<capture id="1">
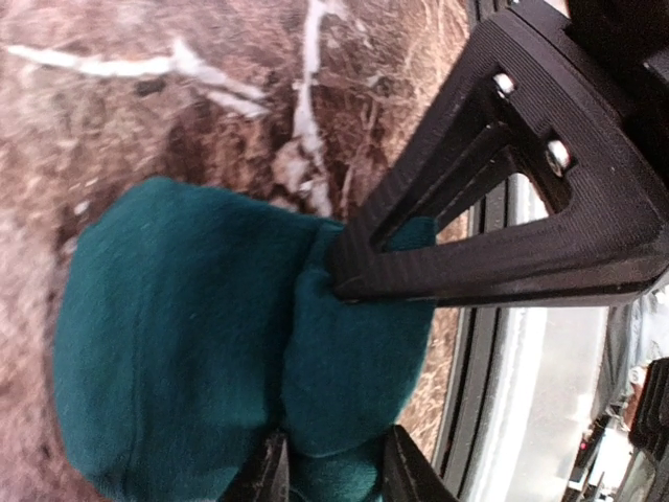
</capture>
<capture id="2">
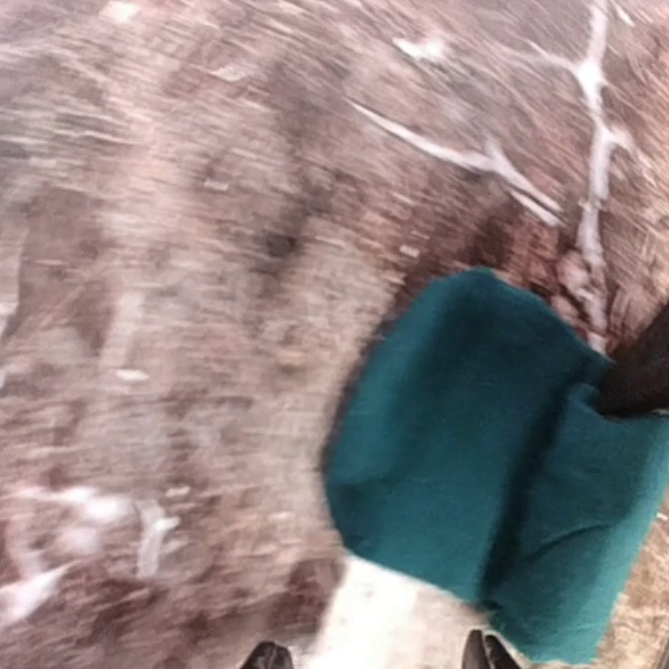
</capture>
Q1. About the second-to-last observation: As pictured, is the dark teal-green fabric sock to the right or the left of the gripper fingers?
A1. Left.

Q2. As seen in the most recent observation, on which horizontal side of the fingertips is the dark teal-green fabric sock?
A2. Right.

